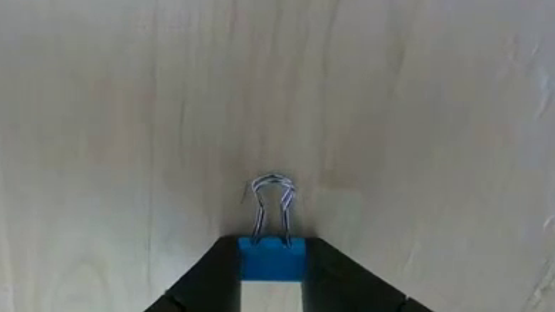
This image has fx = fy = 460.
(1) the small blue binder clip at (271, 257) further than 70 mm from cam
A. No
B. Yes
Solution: B.
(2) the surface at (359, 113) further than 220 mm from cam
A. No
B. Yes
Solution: A.
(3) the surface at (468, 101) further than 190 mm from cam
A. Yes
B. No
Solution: B.
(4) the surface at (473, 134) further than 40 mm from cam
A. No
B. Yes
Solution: B.
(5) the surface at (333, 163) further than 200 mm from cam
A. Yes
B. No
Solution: B.
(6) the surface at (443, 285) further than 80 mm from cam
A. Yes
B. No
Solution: A.
